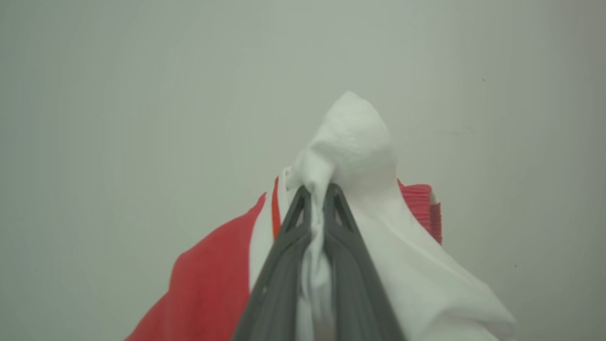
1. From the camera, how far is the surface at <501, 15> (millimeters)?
367 mm
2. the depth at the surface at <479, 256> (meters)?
0.365 m
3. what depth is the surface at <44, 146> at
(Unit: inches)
14.9 in
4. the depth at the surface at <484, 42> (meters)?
0.369 m
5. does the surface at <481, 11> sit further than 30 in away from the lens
no
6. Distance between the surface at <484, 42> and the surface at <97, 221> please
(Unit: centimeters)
62.1 cm
